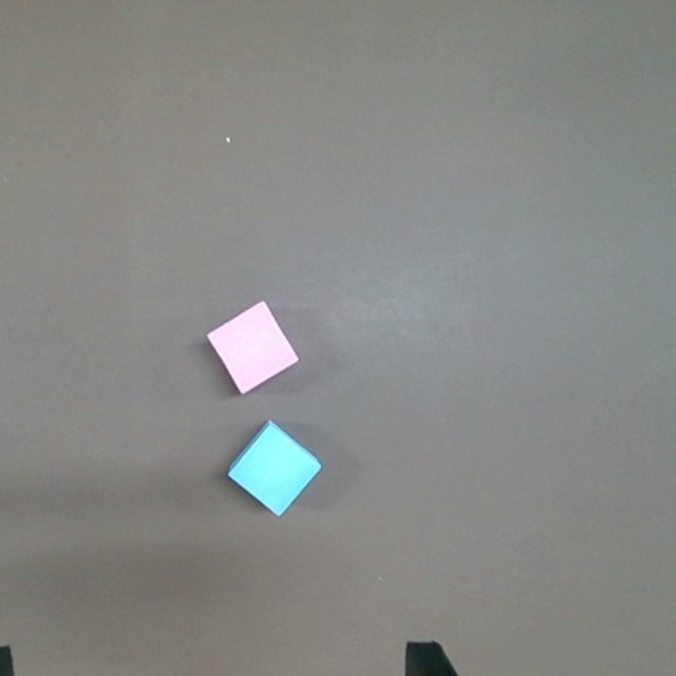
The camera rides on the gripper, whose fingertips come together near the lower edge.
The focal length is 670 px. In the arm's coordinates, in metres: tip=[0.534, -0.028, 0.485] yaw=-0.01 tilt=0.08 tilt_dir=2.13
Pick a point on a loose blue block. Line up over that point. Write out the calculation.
Loose blue block: at (271, 469)
Where the gripper would land: (260, 459)
Gap right in the image ≈ 0.010 m
Gap up in the image ≈ -0.009 m
Image right, in the arm's axes = (cos(yaw), sin(yaw)) = (cos(-0.01), sin(-0.01)) = (1.000, -0.010)
Image up, in the arm's axes = (-sin(yaw), cos(yaw)) = (0.010, 1.000)
Move = gap right · image right + gap up · image up = 0.010 · (1.000, -0.010) + (-0.009) · (0.010, 1.000) = (0.010, -0.009) m
Goal = tip + move = (0.534, -0.028) + (0.010, -0.009) = (0.544, -0.037) m
Length of the move = √(0.010² + (-0.009)²) = 0.013 m
Lined up before moving (within 0.02 m)? 0.013 < 0.02, so yes
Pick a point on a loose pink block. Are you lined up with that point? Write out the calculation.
Loose pink block: at (251, 349)
Where the gripper would land: (260, 459)
Gap right in the image ≈ -0.007 m
Gap up in the image ≈ 0.098 m
Image right, in the arm's axes = (cos(yaw), sin(yaw)) = (cos(-0.01), sin(-0.01)) = (1.000, -0.010)
Image up, in the arm's axes = (-sin(yaw), cos(yaw)) = (0.010, 1.000)
Move = gap right · image right + gap up · image up = -0.007 · (1.000, -0.010) + 0.098 · (0.010, 1.000) = (-0.006, 0.098) m
Goal = tip + move = (0.534, -0.028) + (-0.006, 0.098) = (0.528, 0.070) m
Length of the move = √((-0.006)² + 0.098²) = 0.098 m
Lined up (within 0.02 m)? 0.098 ≥ 0.02, so no
